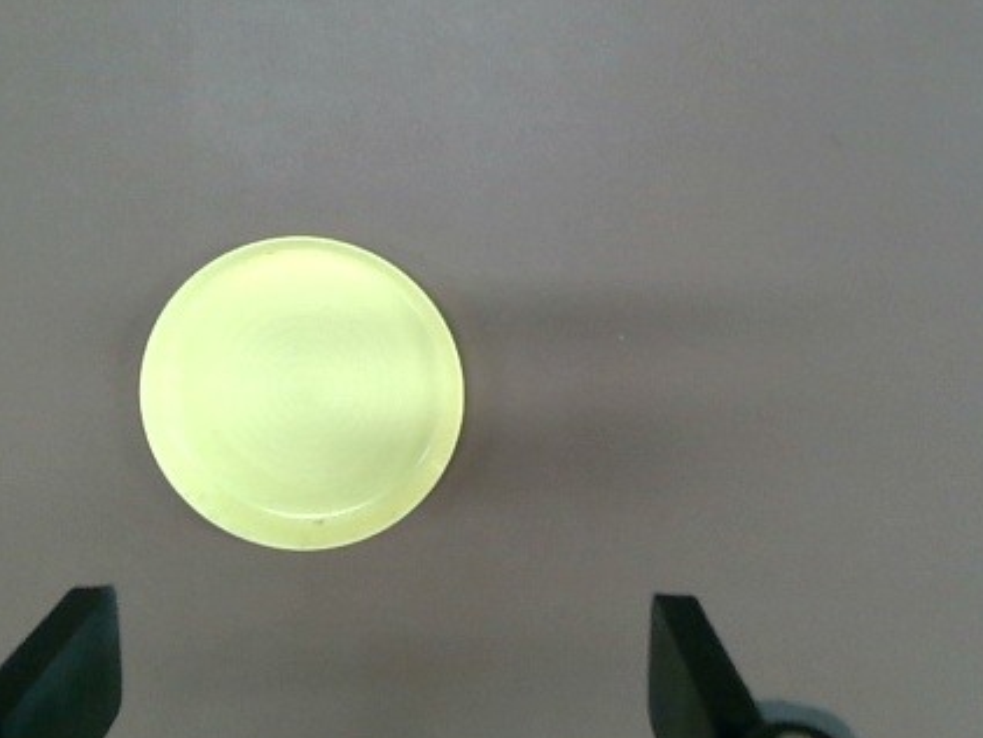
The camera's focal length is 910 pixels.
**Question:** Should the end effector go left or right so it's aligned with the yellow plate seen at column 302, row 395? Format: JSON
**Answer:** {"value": "left"}

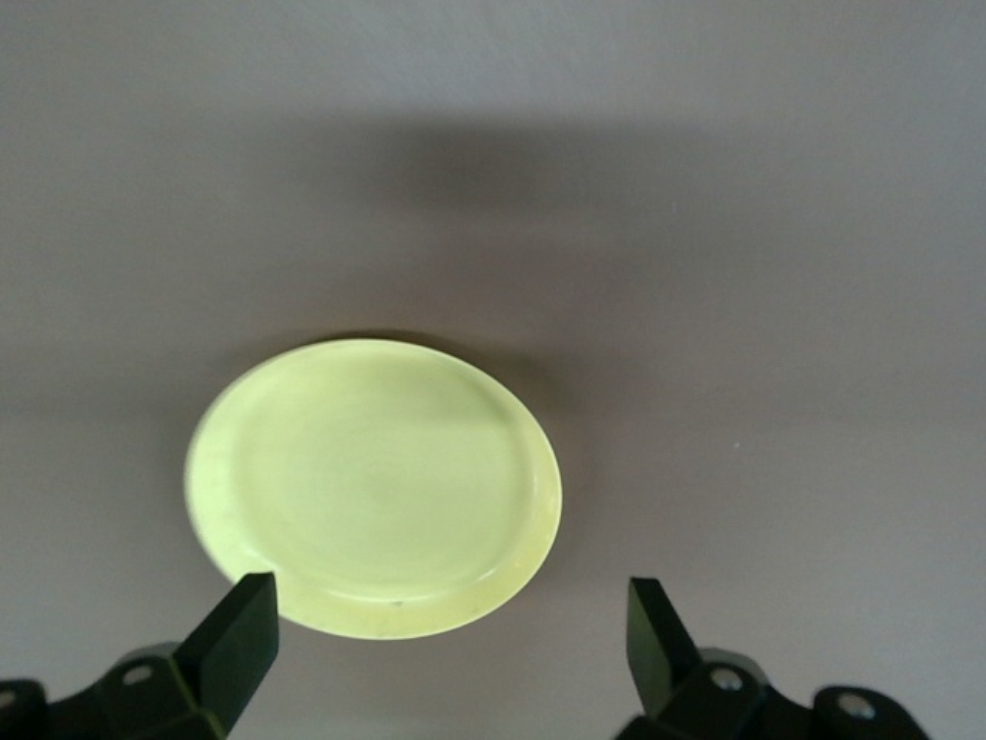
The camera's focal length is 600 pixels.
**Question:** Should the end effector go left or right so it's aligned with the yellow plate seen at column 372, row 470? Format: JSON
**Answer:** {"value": "left"}

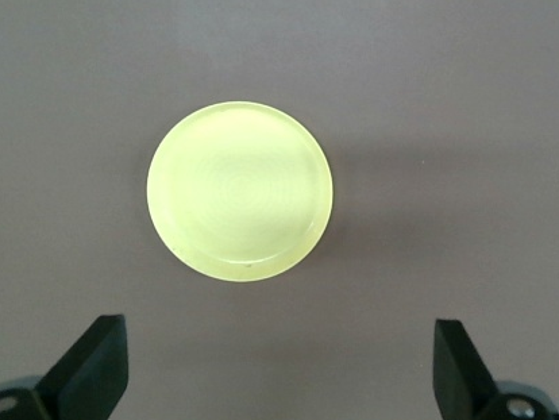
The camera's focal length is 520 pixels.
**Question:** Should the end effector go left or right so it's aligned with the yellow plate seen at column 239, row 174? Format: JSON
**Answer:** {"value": "left"}

